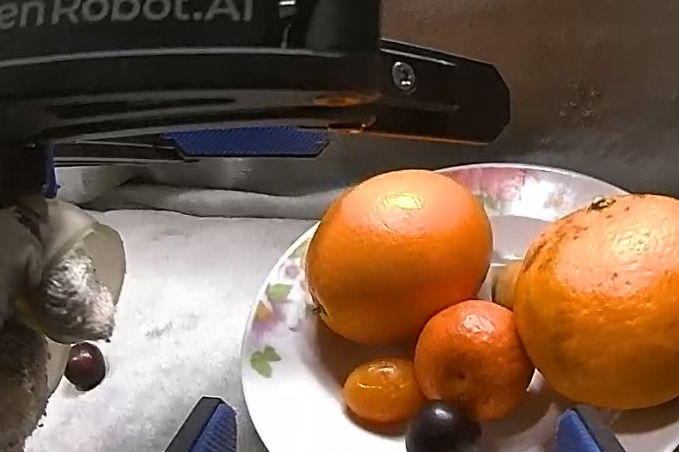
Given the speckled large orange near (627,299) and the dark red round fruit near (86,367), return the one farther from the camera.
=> the dark red round fruit
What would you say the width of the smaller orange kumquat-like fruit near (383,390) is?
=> around 0.026 m
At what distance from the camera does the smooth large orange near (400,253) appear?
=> around 0.179 m
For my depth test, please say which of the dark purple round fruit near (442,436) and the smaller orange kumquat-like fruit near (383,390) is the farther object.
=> the smaller orange kumquat-like fruit
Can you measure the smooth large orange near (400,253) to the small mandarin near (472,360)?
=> around 0.044 m
